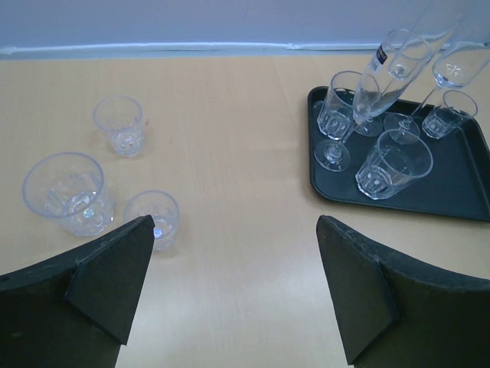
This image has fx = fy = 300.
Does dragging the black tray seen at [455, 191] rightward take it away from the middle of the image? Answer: yes
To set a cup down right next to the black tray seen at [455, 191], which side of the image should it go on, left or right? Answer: right
